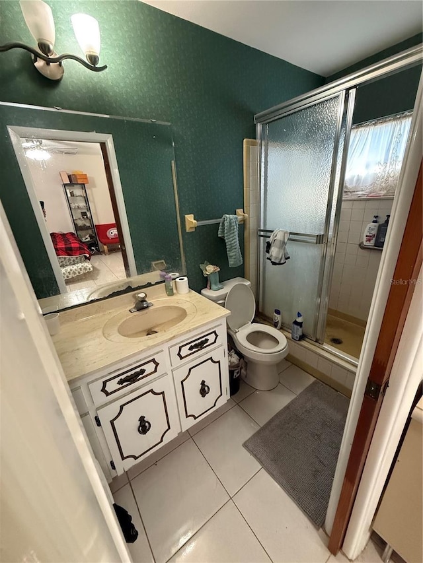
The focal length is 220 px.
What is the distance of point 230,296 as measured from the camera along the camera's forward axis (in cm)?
175

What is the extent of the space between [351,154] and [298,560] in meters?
2.70

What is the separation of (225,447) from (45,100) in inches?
80.4

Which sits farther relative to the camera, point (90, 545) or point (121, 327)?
point (121, 327)

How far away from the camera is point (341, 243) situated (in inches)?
89.5

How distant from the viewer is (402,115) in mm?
1680

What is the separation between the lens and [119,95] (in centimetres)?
117

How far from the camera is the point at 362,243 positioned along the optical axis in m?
2.12

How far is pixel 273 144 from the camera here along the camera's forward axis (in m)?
1.76

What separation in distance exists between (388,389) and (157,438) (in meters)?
1.08

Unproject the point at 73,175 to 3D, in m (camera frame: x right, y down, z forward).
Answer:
(-0.70, -0.54, 1.13)

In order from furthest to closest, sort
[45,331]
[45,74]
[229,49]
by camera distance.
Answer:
[229,49], [45,74], [45,331]

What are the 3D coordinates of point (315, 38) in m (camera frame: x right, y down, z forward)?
(0.65, -1.53, 1.40)

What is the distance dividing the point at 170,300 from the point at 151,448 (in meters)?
0.80

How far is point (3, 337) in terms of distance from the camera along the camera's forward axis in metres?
0.33

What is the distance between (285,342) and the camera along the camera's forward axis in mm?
1624

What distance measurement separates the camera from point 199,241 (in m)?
1.66

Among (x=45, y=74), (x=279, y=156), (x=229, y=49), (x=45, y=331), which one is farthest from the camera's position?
(x=279, y=156)

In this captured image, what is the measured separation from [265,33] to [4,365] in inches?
80.6

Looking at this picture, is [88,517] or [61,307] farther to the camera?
[61,307]

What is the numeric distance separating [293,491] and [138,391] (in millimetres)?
945

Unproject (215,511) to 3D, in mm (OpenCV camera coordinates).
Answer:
(21, 1114, 1077)

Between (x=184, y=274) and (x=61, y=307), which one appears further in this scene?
(x=184, y=274)
